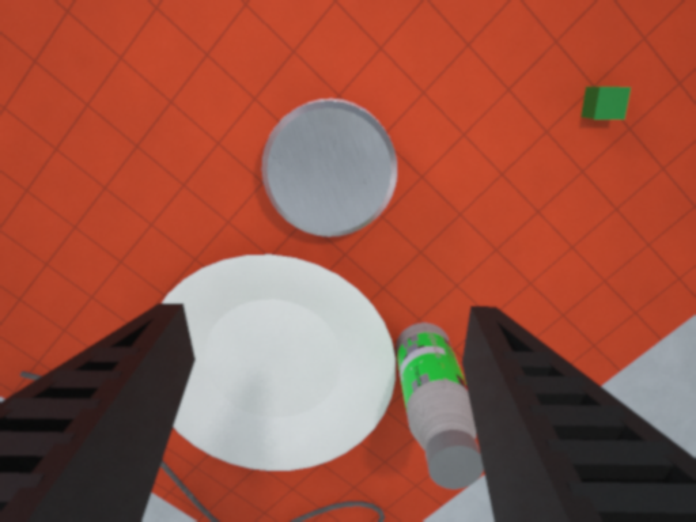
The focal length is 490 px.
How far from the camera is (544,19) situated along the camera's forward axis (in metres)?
0.30

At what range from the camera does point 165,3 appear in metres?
0.30

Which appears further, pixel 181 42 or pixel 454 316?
pixel 454 316

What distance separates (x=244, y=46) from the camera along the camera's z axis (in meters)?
0.31

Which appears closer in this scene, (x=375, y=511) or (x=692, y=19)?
(x=692, y=19)

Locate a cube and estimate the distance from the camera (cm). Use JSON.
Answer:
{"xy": [605, 102], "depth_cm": 30.2}

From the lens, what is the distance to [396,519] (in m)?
0.45

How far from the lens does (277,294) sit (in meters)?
0.36

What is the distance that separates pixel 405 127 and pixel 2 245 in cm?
30.3

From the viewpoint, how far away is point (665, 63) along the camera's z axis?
312 millimetres

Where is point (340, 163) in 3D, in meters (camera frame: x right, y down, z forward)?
(-0.005, -0.060, 0.300)

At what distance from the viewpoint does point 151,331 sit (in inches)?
3.31

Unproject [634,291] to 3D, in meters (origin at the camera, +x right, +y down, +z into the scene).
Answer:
(0.217, 0.023, 0.368)

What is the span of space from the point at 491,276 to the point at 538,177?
7.9 centimetres

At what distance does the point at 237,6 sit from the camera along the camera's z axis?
30.1 cm

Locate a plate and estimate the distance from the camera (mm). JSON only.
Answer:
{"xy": [280, 363], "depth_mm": 386}

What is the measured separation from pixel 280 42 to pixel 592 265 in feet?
0.89

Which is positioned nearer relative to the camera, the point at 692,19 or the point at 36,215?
the point at 692,19

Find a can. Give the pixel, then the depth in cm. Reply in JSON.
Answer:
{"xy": [329, 167], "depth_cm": 30.1}

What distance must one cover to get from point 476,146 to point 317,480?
12.34 inches

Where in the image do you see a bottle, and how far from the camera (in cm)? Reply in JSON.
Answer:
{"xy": [438, 405], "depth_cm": 28.8}
